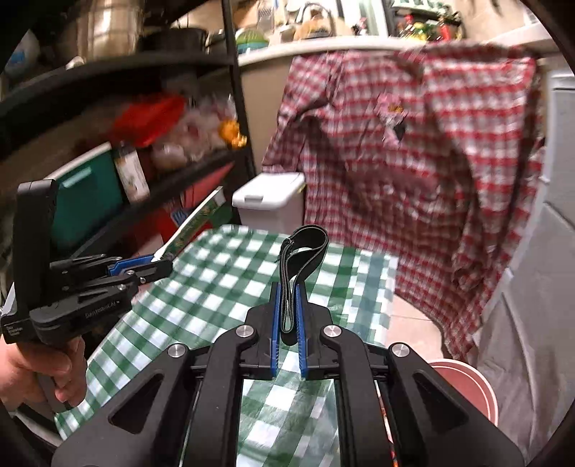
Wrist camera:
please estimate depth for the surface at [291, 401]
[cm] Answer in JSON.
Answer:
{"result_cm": 22.5}
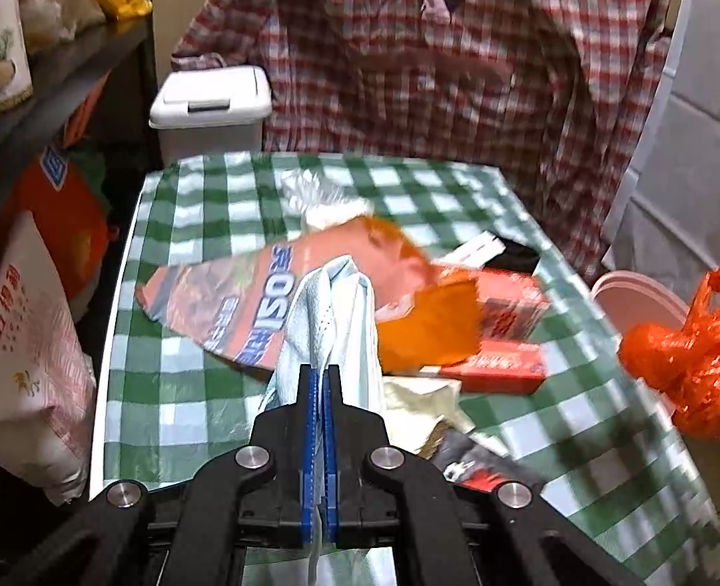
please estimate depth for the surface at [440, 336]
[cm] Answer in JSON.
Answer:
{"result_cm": 27.1}
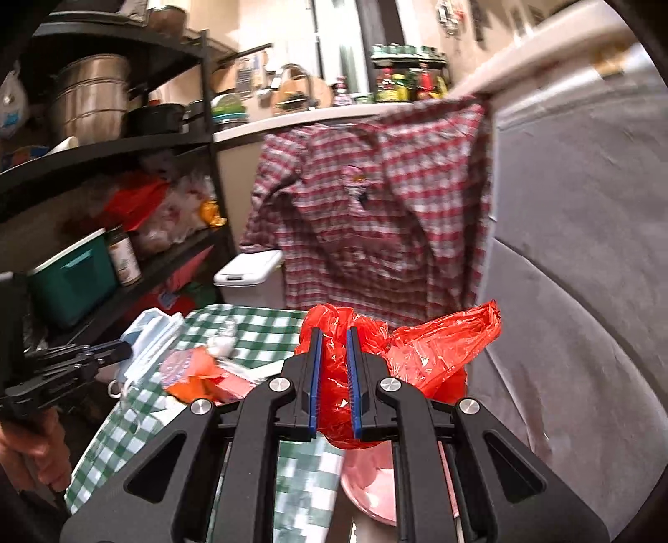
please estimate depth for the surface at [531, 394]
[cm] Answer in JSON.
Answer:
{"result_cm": 23.3}
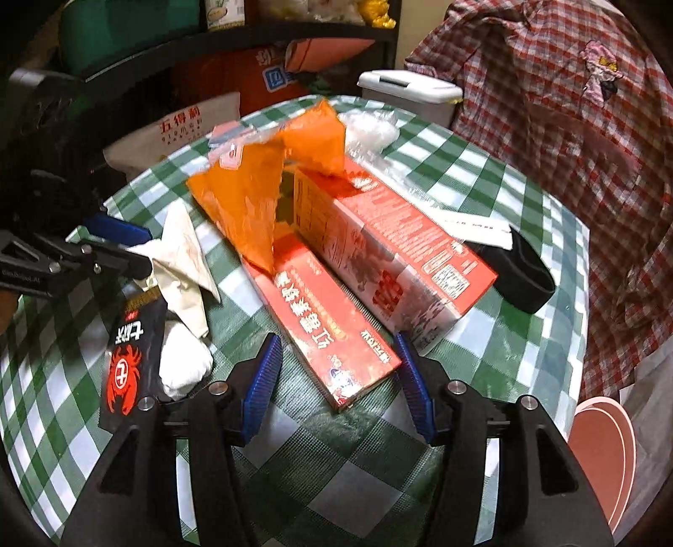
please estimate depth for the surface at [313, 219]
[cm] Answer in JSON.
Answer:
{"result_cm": 14.4}
